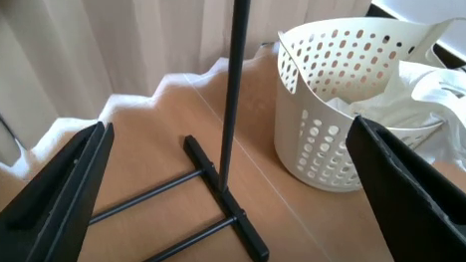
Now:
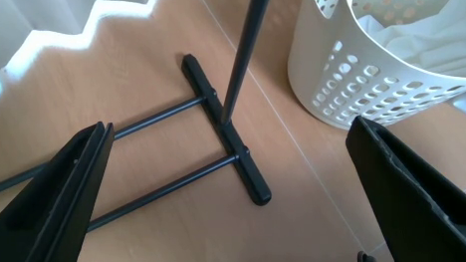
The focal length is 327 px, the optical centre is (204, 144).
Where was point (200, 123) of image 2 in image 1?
[201, 192]
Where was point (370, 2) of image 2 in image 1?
[336, 87]
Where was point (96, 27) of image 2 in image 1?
[110, 115]
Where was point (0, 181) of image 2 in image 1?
hidden
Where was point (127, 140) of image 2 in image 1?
[137, 209]
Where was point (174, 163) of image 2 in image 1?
[178, 228]
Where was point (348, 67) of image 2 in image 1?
[316, 130]
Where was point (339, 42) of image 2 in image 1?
[305, 110]
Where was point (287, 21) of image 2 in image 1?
[270, 107]
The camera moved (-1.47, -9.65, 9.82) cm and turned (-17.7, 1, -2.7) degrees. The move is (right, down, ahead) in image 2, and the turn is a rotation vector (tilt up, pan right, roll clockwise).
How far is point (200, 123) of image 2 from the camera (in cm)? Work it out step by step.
Same point in image 1: (201, 192)
Lens distortion: small
Without the rotation = (201, 192) rotated by (17.7, -1, 2.7) degrees = (195, 90)
Shift in y = 90 − 123 = -33 px
Pixels from centre = 90 − 144 = -54 px
Depth = (focal length × move down − pixels from centre × move ahead) ÷ shift = (327 × (-9.65) − (-54) × 9.82) ÷ (-33) = (-3155.55 − (-530.28)) ÷ (-33) = -2625.27 ÷ (-33) = 79.6 cm
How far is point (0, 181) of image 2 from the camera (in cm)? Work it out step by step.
Same point in image 1: hidden, so can't triangulate
Depth ≈ 69.9 cm
